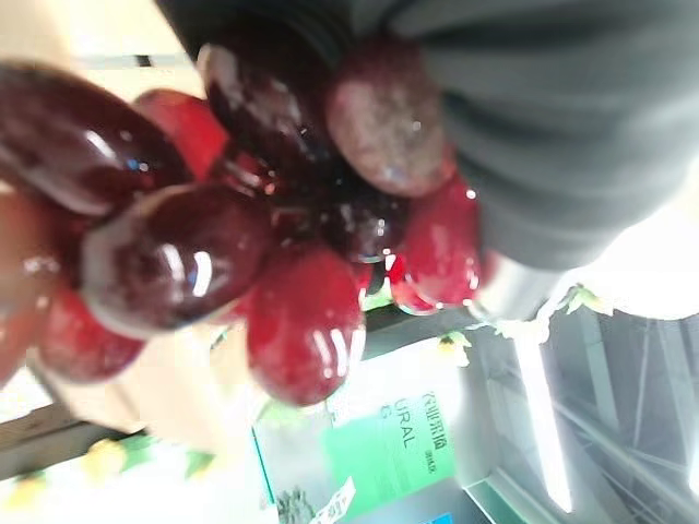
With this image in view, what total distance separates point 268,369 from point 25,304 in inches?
1.67

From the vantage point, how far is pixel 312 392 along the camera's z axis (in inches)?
2.93

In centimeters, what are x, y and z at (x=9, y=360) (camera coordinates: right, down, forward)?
(-5.8, 1.3, 5.7)

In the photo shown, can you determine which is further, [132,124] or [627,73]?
[132,124]

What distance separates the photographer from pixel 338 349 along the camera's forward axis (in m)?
0.074

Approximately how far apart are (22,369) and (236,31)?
75 mm

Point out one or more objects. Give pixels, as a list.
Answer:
- grapes [218, 250]

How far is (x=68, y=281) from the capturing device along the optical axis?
0.061m

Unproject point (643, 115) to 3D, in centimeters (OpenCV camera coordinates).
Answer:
(3.5, -2.0, 4.2)

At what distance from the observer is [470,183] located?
0.060 metres

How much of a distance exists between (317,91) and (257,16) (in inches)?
0.74

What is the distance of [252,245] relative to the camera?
0.066 metres

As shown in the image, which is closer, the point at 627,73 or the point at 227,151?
the point at 627,73

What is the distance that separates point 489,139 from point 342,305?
0.043 metres

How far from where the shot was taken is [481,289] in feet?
0.259

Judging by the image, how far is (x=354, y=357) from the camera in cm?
8.0

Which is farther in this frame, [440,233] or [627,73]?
[440,233]

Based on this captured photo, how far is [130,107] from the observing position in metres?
0.065
